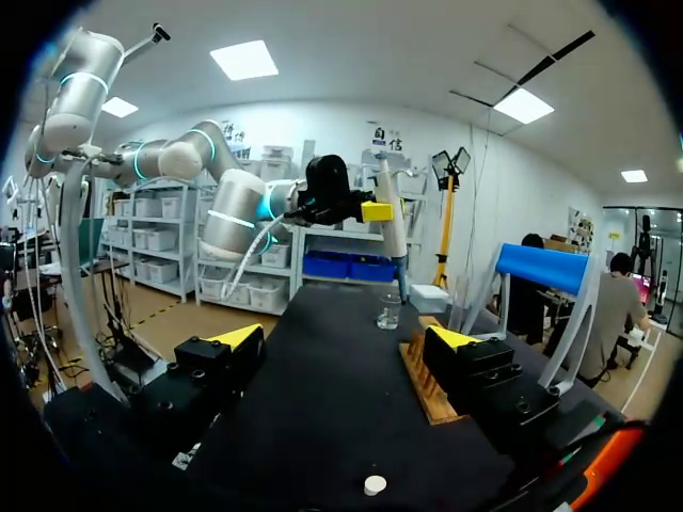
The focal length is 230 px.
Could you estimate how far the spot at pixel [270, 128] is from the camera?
Around 2.46 m.
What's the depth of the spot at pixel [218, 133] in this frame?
Around 0.51 m.
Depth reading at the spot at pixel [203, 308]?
Around 2.09 m.
